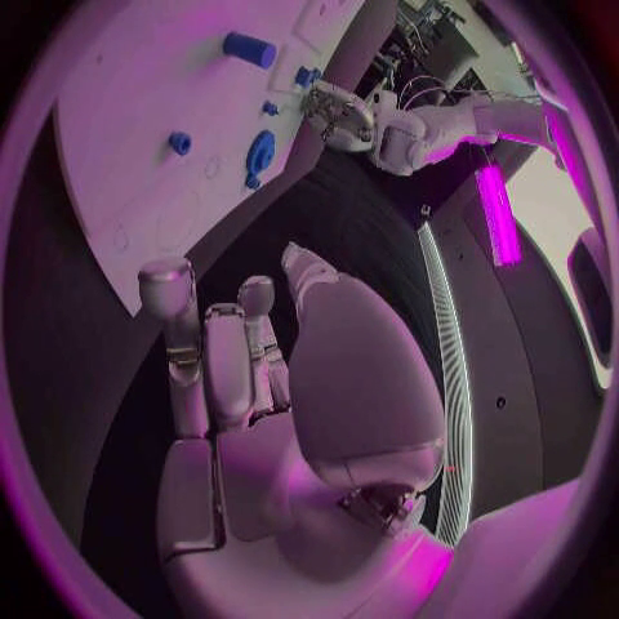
Answer this for the image: the point at (205, 252) closer to the camera than the point at (446, 252)? Yes.
Now find how far the point at (446, 252) is from the point at (446, 195). Use cm. Reply in plain English. It comes to 89.0 cm.
How far does the camera sit from the point at (236, 136) in cm? Reply in plain English. Its depth is about 15.9 cm.
Tell me the distance from the viewpoint to the point at (446, 195). Use cm. Reply in plain English. Close to 196.6 cm.
camera to the point at (173, 227) distance pls
Use cm. Reply in plain English. Approximately 15.0 cm.
